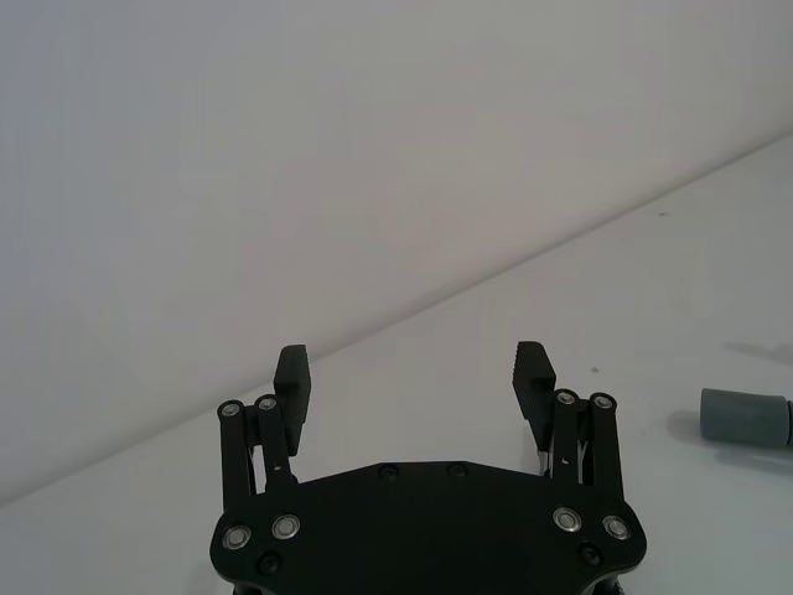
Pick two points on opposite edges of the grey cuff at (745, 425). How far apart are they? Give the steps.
Physical size ≈ 2.8 cm
Endpoints: (744, 446), (749, 392)
Size in pixels = √((749 − 744)² + (446 − 392)²) = 54 px
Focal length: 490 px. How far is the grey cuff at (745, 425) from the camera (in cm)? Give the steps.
Depth = focal length × physical size ÷ size in pixels = 490 × 2.8 ÷ 54 = 25.4 cm
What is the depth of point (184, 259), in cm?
36.9
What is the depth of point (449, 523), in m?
0.093
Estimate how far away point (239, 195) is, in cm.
36.6
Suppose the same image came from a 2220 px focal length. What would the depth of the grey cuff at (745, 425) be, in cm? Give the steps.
Depth = focal length × physical size ÷ size in pixels = 2220 × 2.8 ÷ 54 = 115.1 cm
